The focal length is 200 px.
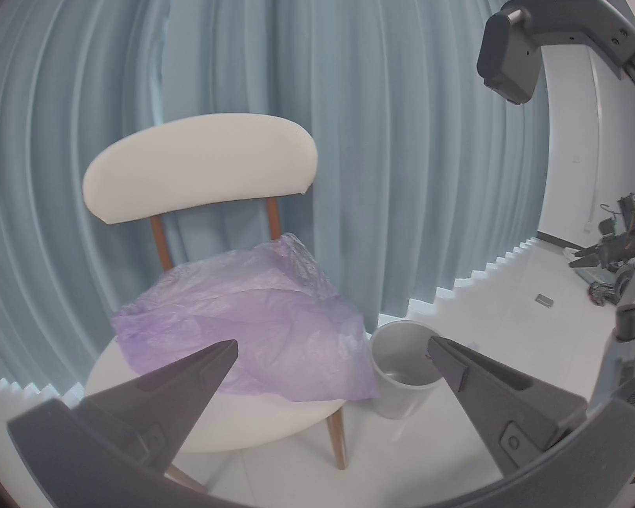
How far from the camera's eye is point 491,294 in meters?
0.937

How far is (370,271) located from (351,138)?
1.405 ft

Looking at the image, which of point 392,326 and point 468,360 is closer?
point 468,360

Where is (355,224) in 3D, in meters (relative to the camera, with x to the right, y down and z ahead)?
(0.121, -0.093, 0.640)

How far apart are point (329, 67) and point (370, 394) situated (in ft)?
2.193

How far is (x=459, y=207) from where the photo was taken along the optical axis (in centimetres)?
82.4

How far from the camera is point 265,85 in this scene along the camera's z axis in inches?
16.02

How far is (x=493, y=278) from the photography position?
3.493 feet

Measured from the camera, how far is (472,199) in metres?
0.791

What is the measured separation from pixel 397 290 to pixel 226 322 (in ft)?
2.439

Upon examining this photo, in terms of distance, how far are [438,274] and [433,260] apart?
7.3 centimetres

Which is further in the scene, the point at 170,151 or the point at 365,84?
the point at 365,84

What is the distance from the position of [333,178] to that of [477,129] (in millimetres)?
766

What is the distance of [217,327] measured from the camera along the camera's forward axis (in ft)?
0.695

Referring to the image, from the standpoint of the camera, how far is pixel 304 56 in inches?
14.69

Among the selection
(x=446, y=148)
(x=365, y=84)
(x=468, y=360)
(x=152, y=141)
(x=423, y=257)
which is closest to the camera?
(x=468, y=360)

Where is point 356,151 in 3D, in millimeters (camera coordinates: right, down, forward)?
(111, -293, 536)

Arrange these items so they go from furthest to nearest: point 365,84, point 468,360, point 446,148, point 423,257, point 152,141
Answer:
point 423,257, point 446,148, point 365,84, point 152,141, point 468,360

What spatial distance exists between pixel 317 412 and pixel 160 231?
0.504m

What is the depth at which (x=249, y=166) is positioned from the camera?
385 millimetres

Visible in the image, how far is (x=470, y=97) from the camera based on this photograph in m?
0.585

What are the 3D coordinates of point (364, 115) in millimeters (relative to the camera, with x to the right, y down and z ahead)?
(128, -381, 481)
